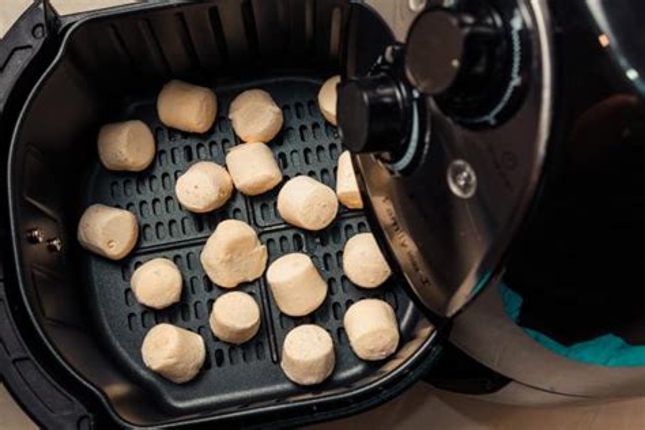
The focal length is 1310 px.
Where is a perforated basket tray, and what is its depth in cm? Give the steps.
Pixel: (188, 242)
Endpoints: (215, 408), (245, 82)
Size in pixels = sqrt((245 - 215)^2 + (408 - 82)^2) = 327 px
Physical size ≈ 19.2 cm
Distance = focal length * physical size / size in pixels = 1310 * 19.2 / 327 = 76.9 cm
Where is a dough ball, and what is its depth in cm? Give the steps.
Pixel: (233, 255)
Endpoints: (225, 287), (241, 222)
Size in pixels = sqrt((241 - 225)^2 + (287 - 222)^2) = 67 px
Physical size ≈ 3.8 cm
Distance = focal length * physical size / size in pixels = 1310 * 3.8 / 67 = 74.3 cm
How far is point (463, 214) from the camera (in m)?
0.60
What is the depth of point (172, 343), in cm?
72.9
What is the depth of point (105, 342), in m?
0.76
